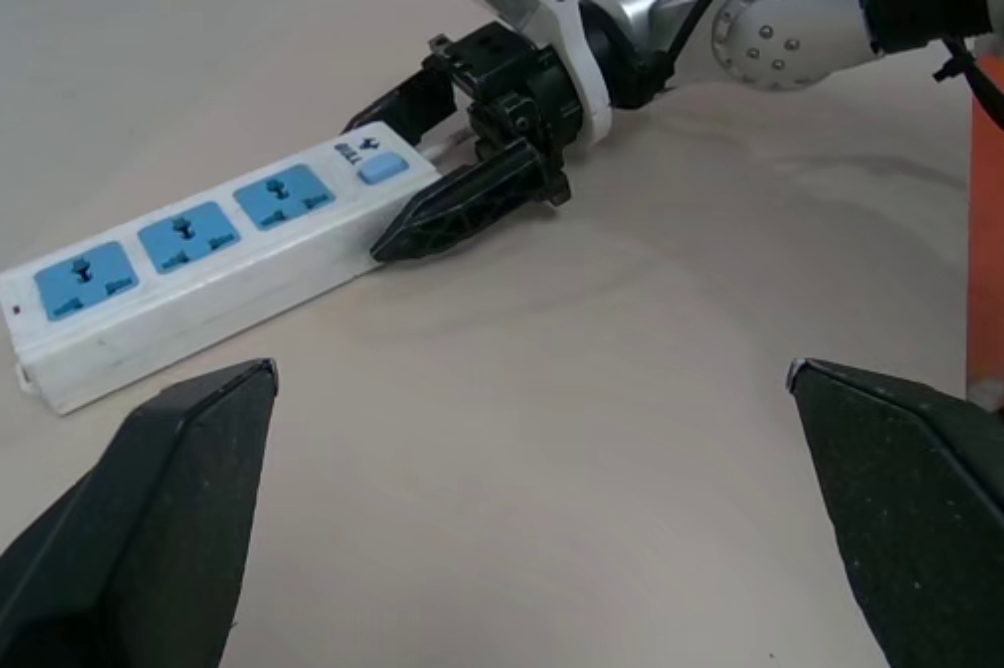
Operator: Which direction, right or left as seen in the image, should the blue switch at pixel column 380, row 167 be nudged to get it closer to the power strip at pixel column 136, row 297?
Robot: left
Operator: In normalised coordinates running from -1 at the left edge to +1 at the right edge, is the power strip at pixel column 136, row 297's horizontal coordinate positive or negative?
Robot: negative
